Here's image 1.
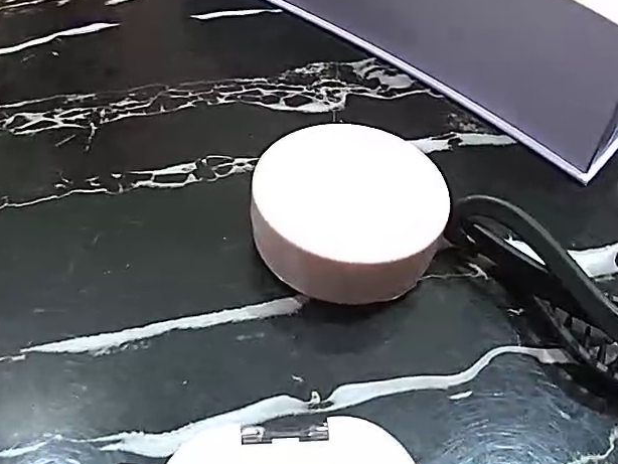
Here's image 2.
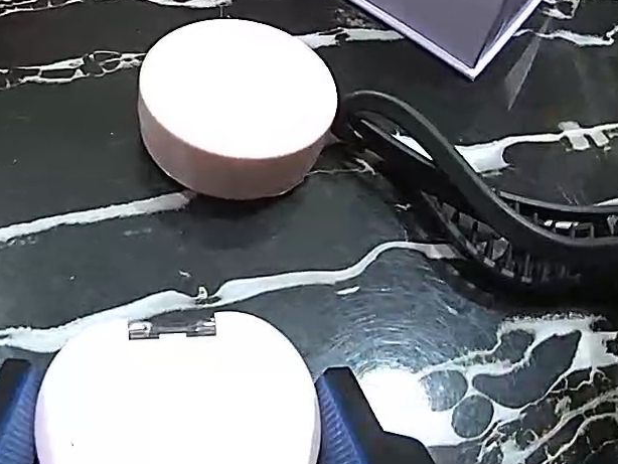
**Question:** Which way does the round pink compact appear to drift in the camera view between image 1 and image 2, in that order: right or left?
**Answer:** left

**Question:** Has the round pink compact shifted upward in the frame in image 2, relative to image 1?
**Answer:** yes

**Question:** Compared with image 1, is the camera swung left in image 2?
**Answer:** no

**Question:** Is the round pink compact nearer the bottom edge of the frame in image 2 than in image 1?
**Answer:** no

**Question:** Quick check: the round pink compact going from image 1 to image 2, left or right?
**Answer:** left

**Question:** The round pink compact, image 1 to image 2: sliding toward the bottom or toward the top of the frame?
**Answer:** toward the top

